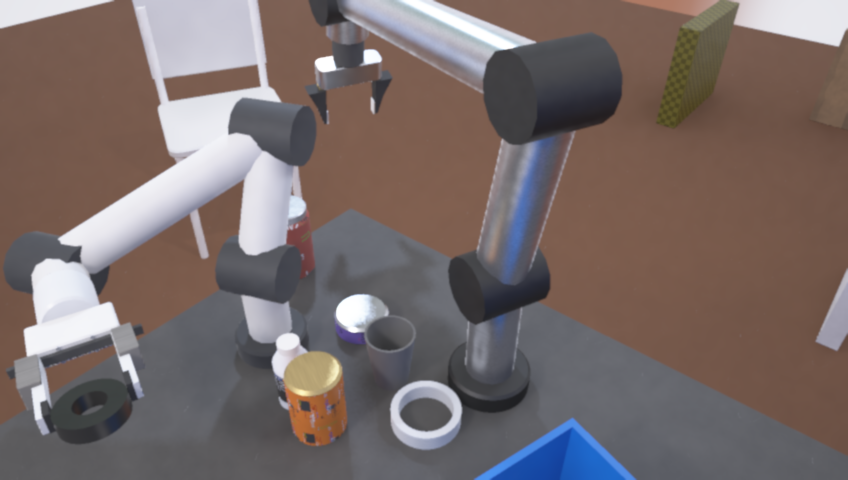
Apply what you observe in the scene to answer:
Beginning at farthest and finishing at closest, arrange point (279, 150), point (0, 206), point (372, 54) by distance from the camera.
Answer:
point (0, 206) > point (372, 54) > point (279, 150)

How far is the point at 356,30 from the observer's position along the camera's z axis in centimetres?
99.5

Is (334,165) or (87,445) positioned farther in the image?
(334,165)

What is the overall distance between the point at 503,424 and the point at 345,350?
26.8cm

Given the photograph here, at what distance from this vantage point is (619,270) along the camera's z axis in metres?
2.369

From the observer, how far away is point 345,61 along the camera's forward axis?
1.041 m

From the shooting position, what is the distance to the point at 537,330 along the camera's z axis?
102.3 cm

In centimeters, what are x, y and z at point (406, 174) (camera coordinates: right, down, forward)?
(-8.0, -29.8, 290.4)

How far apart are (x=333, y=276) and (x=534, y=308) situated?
353mm

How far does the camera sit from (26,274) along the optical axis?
80.5cm

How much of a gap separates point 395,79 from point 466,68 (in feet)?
10.475

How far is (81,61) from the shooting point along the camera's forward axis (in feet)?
12.936

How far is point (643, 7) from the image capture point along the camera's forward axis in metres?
4.908

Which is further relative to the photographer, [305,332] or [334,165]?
[334,165]

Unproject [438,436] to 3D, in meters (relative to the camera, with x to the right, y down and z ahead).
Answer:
(0.019, 0.257, 0.833)

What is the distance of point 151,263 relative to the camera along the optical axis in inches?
93.62

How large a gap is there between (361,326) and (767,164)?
270.0 cm

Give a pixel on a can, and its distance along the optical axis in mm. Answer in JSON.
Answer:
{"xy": [357, 316], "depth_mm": 995}
